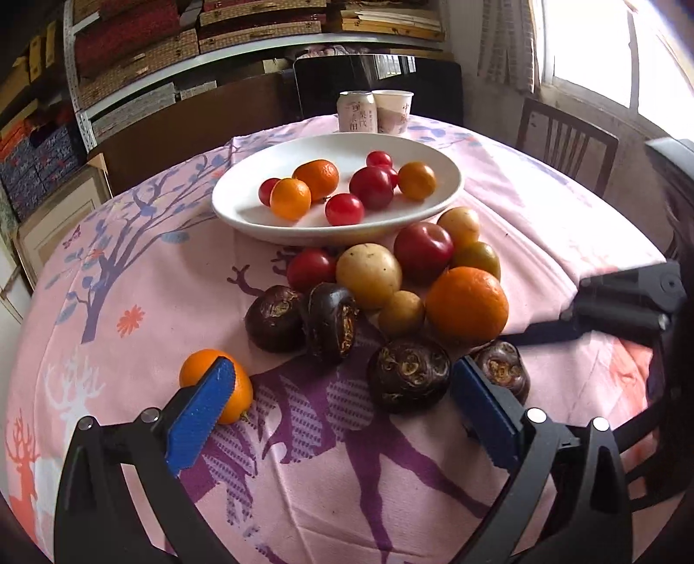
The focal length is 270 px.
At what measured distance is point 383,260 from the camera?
156 mm

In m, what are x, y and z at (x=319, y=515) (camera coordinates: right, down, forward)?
(-0.011, 0.105, 0.088)

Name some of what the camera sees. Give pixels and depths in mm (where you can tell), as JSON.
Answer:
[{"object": "small loose orange tangerine", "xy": [197, 368]}, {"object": "dark brown water chestnut", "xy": [407, 380]}, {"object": "pink printed tablecloth", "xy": [130, 277], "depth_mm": 208}, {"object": "white oval ceramic plate", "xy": [442, 191]}]

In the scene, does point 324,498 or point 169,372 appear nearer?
point 324,498

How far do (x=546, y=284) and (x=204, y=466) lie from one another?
0.855 feet

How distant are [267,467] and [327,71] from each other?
121.9 centimetres

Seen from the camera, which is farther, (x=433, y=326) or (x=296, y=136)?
(x=296, y=136)

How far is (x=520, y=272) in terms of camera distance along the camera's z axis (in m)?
0.179

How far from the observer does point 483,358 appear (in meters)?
0.115

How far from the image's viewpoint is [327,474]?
10.3cm

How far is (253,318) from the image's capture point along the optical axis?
0.472ft

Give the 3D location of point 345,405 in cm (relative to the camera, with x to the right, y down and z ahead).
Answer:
(0.1, 6.2, 12.8)

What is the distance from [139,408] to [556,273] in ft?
1.077

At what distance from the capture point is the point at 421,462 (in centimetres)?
10.3

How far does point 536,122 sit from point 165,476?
102.5 centimetres

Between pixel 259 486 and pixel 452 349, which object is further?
pixel 452 349

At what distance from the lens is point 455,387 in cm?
10.0

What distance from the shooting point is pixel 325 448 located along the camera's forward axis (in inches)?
4.44
